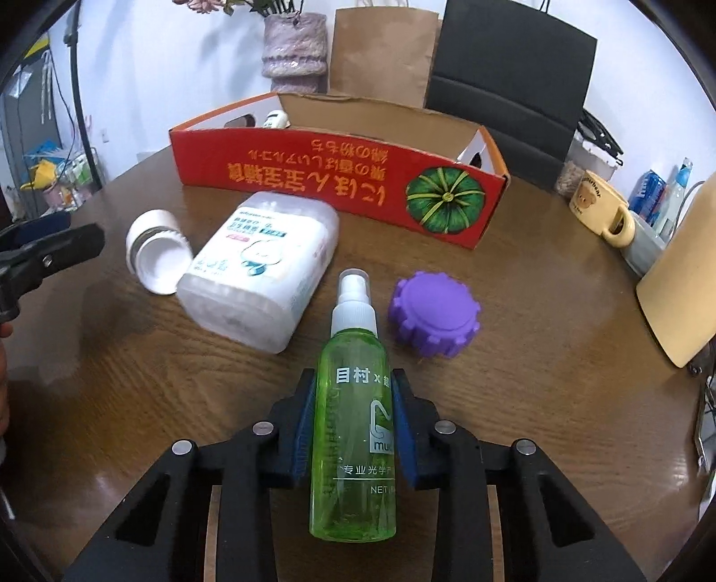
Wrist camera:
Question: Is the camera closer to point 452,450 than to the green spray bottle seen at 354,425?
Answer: Yes.

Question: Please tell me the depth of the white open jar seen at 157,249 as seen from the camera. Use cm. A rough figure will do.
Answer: Somewhere near 14 cm.

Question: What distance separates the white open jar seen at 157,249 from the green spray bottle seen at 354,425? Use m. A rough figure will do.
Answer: ~0.15 m

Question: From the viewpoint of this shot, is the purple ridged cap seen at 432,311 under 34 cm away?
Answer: Yes.

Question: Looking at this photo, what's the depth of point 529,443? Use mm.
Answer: Roughly 62 mm from the viewpoint.

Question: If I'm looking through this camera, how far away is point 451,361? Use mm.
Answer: Maybe 144 mm.

